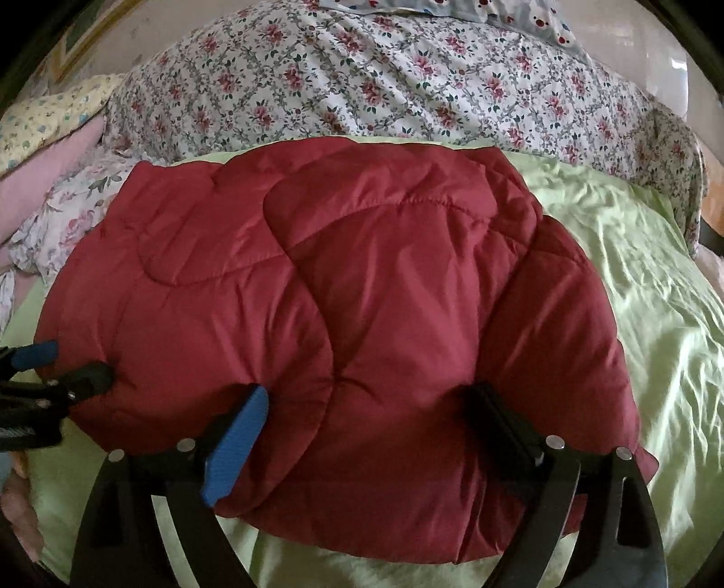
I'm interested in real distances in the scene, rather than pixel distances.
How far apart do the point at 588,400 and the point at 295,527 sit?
123mm

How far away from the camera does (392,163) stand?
16.9cm

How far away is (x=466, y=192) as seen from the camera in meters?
0.161

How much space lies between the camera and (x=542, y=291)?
11.2 centimetres

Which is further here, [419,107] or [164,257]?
[419,107]

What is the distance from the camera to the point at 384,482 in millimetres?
84

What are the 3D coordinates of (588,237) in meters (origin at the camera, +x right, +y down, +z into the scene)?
(0.280, -0.092, 0.261)

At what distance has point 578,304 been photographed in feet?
0.334

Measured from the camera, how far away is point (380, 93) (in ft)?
1.288

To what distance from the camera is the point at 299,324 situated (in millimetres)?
113

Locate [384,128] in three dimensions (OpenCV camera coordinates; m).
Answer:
(0.033, -0.341, 0.444)

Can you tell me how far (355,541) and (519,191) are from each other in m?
0.236

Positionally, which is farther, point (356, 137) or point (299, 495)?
point (356, 137)

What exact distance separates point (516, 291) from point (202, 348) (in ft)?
0.469

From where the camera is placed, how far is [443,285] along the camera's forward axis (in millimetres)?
119

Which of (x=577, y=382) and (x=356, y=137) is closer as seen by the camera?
(x=577, y=382)

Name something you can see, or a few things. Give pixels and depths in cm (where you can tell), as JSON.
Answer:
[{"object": "floral quilt", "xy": [384, 81], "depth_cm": 37.4}, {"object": "green sheet", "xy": [657, 294]}]

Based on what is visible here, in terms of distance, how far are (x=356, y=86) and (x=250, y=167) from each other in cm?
33.8
